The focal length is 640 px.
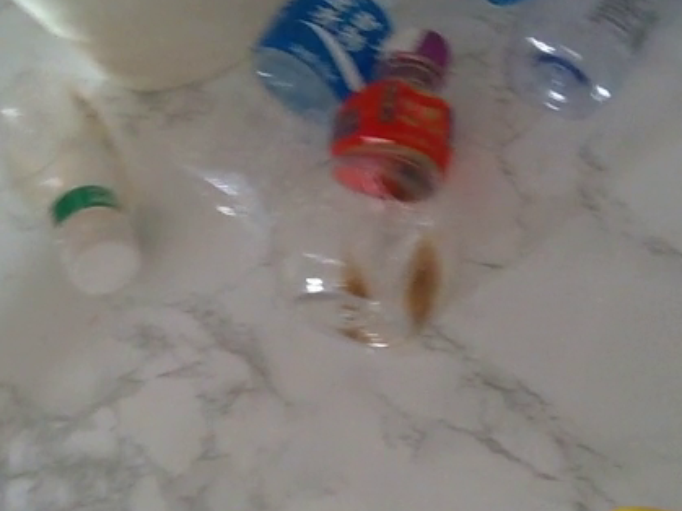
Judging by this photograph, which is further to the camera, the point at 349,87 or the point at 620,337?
the point at 349,87

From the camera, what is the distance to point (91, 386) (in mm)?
334

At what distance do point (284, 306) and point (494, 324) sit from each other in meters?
0.100

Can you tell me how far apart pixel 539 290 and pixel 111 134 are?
300 mm

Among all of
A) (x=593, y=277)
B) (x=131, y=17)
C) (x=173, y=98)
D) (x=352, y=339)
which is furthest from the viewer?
(x=173, y=98)

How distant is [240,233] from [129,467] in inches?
5.23

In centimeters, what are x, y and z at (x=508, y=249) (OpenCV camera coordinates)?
(7.1, -0.2, 28.0)

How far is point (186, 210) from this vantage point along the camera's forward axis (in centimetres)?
36.6

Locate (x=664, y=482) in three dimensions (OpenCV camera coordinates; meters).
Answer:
(0.108, 0.076, 0.221)

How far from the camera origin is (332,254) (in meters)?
0.312

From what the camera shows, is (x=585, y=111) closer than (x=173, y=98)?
Yes

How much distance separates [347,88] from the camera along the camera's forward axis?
0.307m

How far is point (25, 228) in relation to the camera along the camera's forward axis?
417 millimetres

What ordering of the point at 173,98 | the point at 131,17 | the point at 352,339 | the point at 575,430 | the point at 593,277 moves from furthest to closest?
the point at 173,98 → the point at 131,17 → the point at 352,339 → the point at 593,277 → the point at 575,430

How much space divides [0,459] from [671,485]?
0.324 m

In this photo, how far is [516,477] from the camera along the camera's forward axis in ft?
0.781

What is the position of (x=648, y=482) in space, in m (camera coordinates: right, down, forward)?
(0.104, 0.077, 0.222)

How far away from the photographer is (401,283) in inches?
11.46

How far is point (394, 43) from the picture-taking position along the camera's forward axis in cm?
30.2

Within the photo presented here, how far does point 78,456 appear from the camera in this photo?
0.316 meters

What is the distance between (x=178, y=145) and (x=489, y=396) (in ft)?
0.799

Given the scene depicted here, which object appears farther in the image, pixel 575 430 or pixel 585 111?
pixel 585 111

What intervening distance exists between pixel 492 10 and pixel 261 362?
0.704ft
